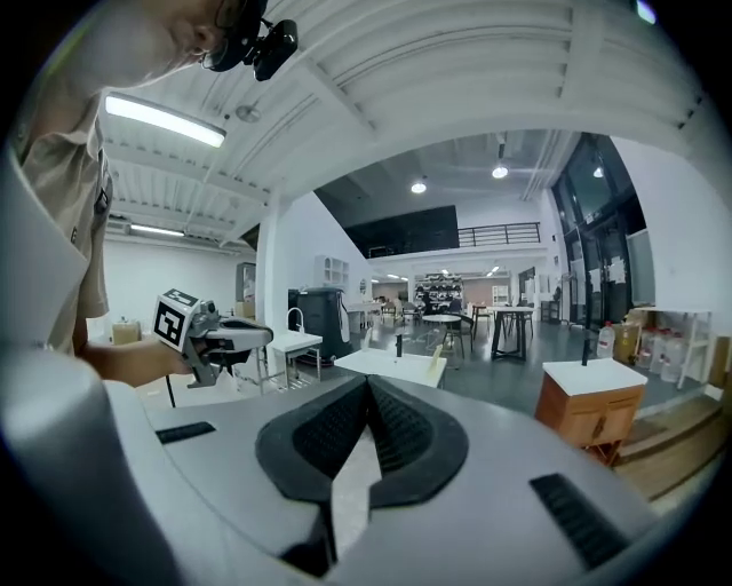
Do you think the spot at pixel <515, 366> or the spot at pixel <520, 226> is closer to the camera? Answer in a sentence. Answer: The spot at pixel <515, 366> is closer to the camera.
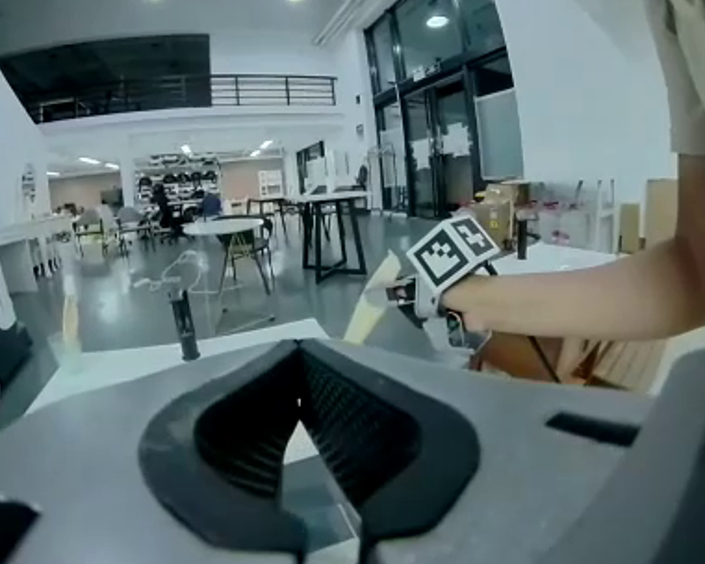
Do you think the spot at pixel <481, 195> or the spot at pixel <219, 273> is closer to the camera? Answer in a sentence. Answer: The spot at pixel <219, 273> is closer to the camera.
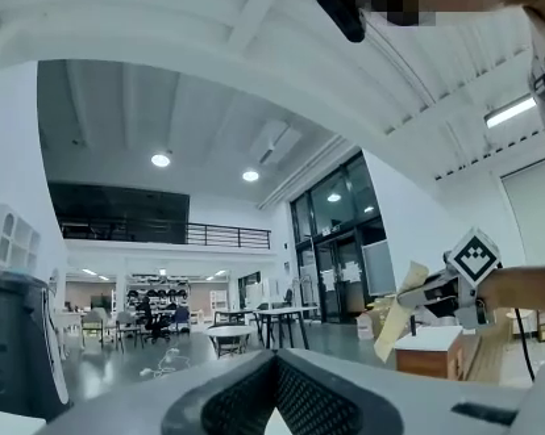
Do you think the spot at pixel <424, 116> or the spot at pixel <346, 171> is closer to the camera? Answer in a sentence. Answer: The spot at pixel <424, 116> is closer to the camera.
